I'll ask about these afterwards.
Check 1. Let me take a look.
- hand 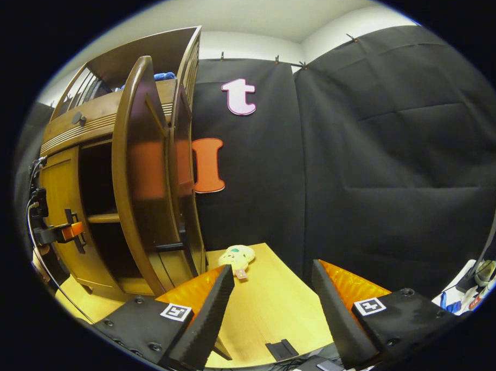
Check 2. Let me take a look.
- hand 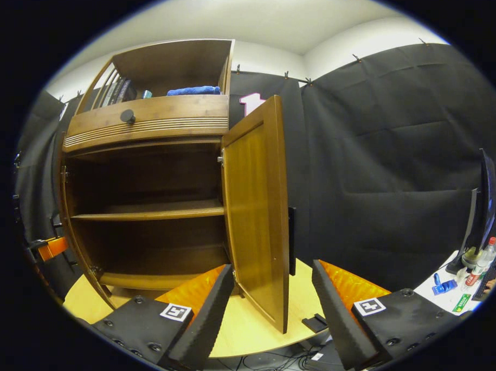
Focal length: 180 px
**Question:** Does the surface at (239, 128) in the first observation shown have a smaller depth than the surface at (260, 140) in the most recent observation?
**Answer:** nope

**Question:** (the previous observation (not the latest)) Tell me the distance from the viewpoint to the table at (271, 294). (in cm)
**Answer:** roughly 17.9 cm

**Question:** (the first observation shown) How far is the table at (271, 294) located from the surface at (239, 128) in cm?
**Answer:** roughly 33.8 cm

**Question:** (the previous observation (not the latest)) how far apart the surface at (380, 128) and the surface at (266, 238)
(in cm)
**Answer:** roughly 34.9 cm

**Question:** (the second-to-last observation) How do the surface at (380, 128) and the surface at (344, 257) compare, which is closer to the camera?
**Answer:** the surface at (380, 128)

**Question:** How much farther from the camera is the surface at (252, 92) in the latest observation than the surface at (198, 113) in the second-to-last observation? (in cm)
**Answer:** 6.6 cm

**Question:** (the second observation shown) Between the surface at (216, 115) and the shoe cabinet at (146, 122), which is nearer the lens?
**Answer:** the shoe cabinet at (146, 122)

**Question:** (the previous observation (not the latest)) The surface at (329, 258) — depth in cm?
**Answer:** roughly 32.8 cm

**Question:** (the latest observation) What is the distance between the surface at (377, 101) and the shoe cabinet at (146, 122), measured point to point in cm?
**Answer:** roughly 40.4 cm

